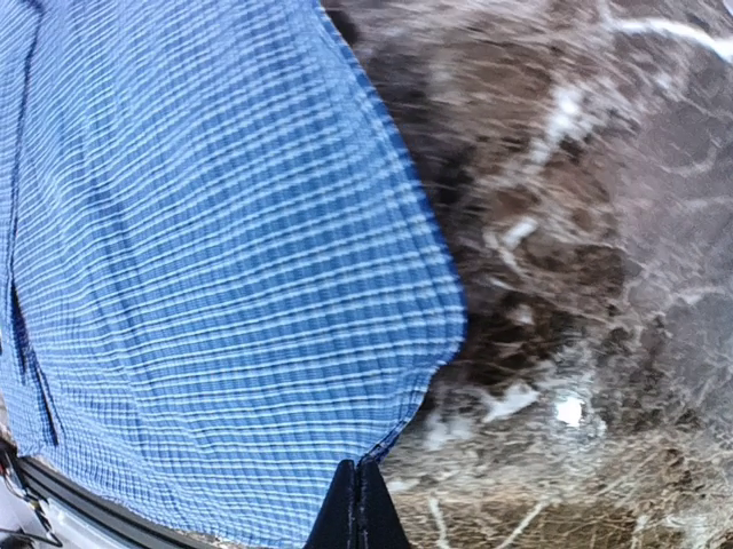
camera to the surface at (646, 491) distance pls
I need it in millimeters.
103 millimeters
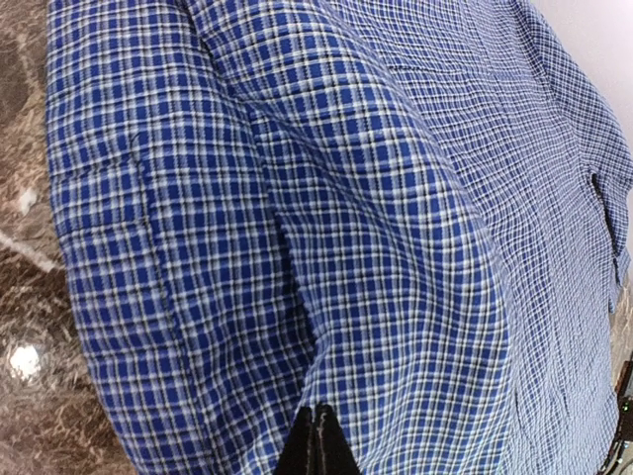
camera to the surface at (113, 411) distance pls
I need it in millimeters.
84 millimeters
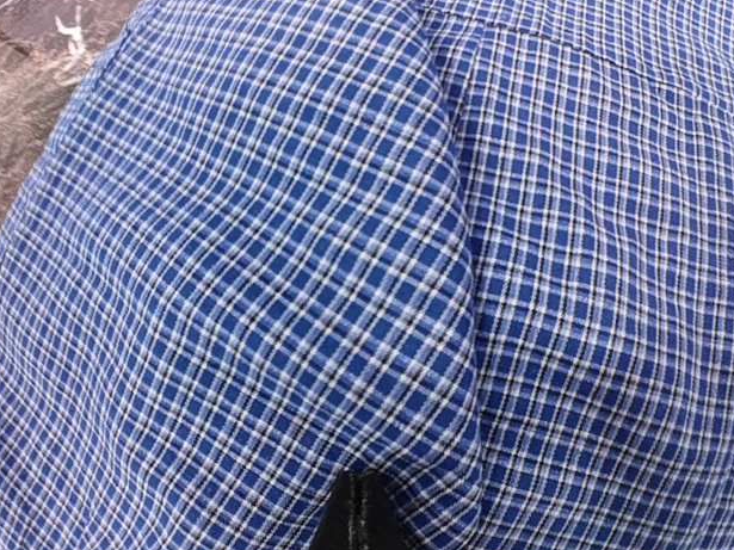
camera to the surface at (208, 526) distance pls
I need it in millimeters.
89 millimeters
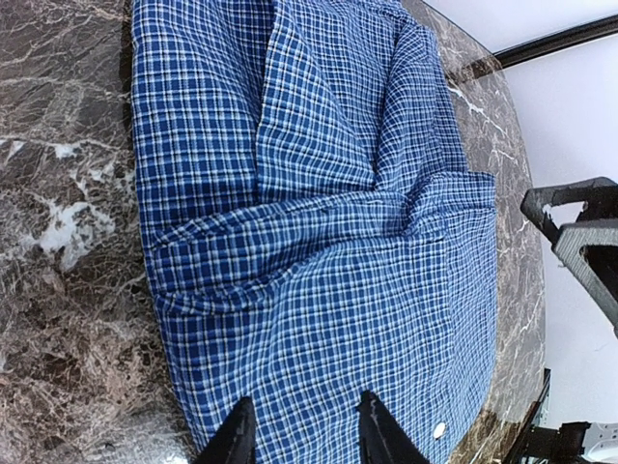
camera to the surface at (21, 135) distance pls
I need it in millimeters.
101 millimeters
